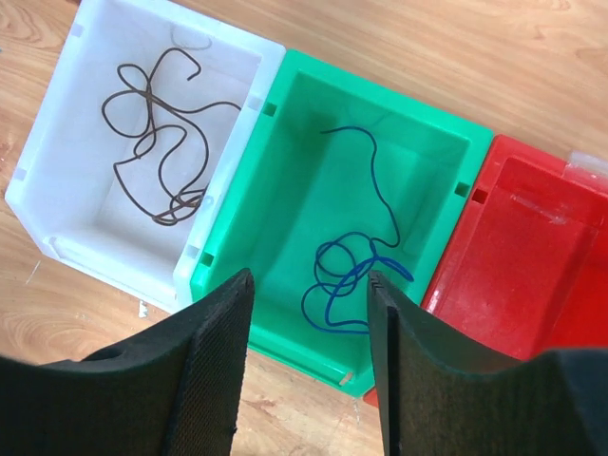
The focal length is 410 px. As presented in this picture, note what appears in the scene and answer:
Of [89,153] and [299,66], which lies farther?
[89,153]

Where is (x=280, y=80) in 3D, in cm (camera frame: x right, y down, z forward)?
(-1.2, -8.0, 22.2)

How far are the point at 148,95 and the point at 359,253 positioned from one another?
19.5 centimetres

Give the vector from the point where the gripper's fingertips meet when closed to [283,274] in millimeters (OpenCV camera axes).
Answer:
(-18, 15, 155)

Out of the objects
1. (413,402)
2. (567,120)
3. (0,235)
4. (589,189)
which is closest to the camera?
(413,402)

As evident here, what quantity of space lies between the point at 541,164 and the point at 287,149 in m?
0.154

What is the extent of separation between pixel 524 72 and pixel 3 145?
39.9 cm

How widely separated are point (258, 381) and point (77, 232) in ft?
0.554

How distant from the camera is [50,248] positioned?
0.282 metres

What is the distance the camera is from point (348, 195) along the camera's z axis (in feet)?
0.972

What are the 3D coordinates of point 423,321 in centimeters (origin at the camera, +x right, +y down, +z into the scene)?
(2.8, 2.2, 9.3)

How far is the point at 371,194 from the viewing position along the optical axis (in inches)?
11.57

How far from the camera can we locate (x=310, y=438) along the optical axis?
306 mm

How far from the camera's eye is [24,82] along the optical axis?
328 mm

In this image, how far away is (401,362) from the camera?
3.24 inches

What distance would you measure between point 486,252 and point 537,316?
0.058 metres

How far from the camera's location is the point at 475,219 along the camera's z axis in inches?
8.29

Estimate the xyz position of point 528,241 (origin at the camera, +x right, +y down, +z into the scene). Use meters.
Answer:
(0.160, 0.010, 0.280)

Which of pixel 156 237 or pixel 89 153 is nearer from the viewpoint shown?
pixel 89 153

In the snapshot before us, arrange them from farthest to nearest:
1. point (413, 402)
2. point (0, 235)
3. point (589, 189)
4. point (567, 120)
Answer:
point (0, 235), point (567, 120), point (589, 189), point (413, 402)

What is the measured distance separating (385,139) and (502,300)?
142mm

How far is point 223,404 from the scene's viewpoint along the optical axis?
0.106m

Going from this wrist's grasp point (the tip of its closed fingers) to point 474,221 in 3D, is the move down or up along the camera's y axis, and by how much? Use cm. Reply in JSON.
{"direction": "up", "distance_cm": 2.2}

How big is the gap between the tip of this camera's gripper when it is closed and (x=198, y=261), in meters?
0.102

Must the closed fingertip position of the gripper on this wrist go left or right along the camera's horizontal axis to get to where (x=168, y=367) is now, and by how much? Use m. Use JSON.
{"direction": "left", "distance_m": 0.026}

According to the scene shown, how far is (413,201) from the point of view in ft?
0.946

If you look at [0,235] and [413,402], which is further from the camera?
[0,235]
